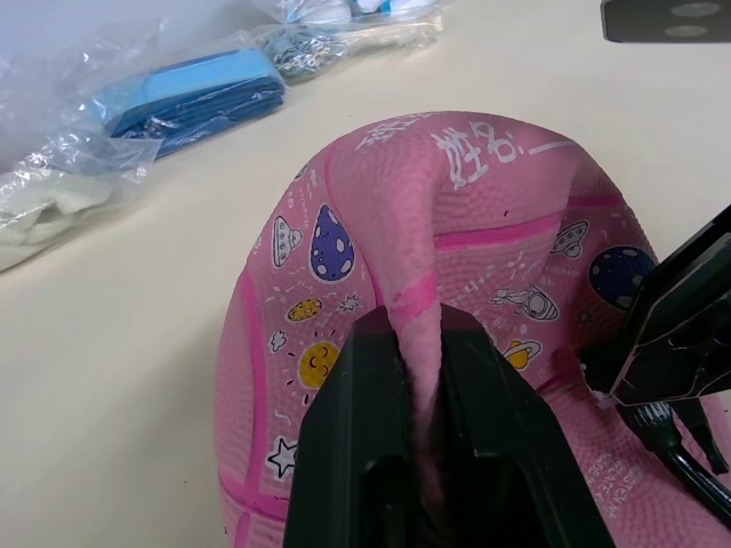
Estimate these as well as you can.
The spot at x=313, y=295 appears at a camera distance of 117 millimeters.
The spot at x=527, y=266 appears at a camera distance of 126 millimeters.
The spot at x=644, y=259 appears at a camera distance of 136 millimeters.
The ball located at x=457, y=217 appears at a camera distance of 109 millimeters.
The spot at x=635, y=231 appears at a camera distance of 138 millimeters.
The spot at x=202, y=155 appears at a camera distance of 425 millimeters.
